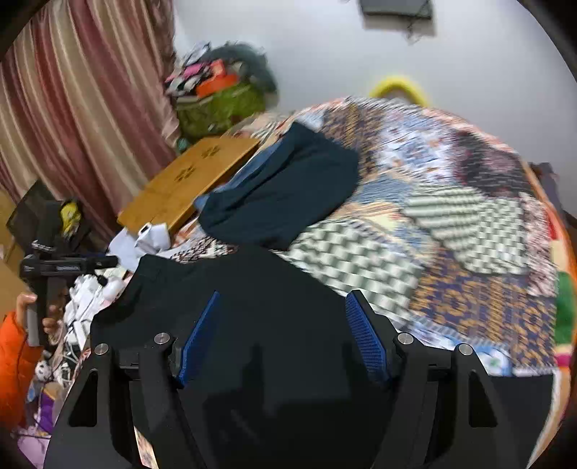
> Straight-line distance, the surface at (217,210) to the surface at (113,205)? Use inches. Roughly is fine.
I get 51 inches.
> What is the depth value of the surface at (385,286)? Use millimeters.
239 millimeters.
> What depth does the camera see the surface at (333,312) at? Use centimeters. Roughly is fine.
19 centimeters or so.
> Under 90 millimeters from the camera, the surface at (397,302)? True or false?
False
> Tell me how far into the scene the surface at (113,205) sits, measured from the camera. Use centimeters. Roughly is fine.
It's about 120 centimeters away.
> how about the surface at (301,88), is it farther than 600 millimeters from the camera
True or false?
True
